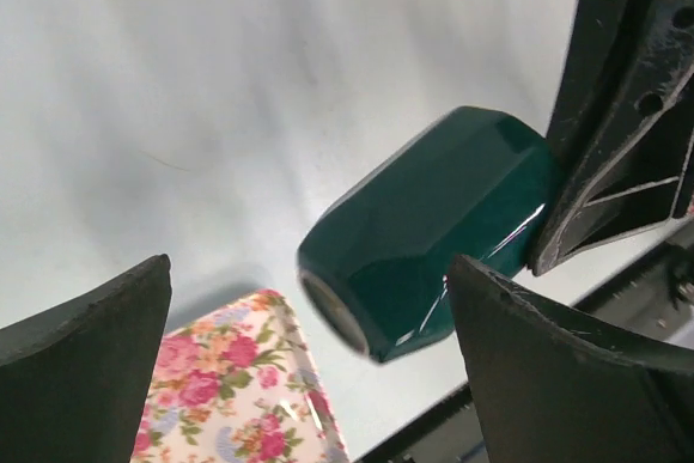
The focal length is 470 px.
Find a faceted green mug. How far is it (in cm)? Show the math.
Location: (469, 189)
Endpoints: (330, 323), (540, 137)
Apparent span = √((540 - 330)² + (323 - 137)²) = 281 px
True span ≈ 12.1 cm
Depth = focal length · true span / apparent span = 470 · 12.1 / 281 = 20.2 cm
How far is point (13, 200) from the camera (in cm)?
27.5
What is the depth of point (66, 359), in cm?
8.7
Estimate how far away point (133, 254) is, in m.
0.310
